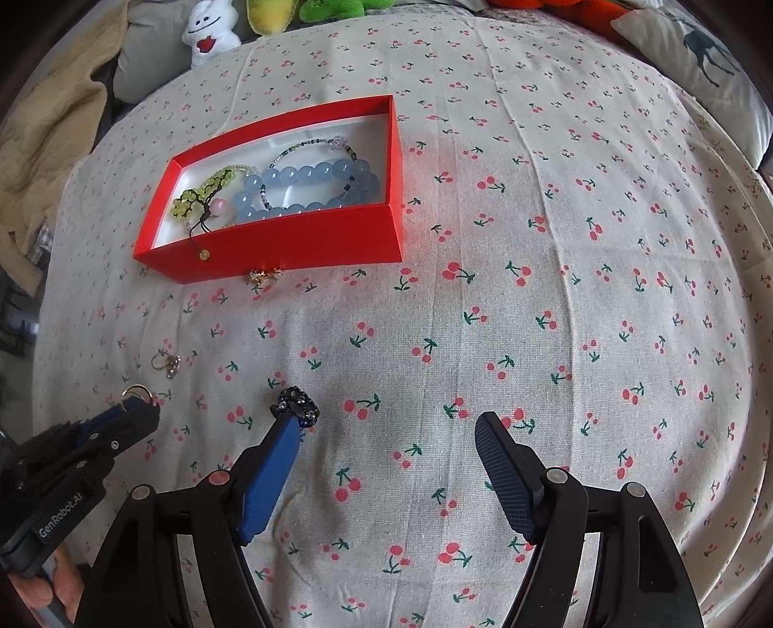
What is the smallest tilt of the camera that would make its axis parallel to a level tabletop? About 69°.
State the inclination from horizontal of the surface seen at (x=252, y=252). About 87°.
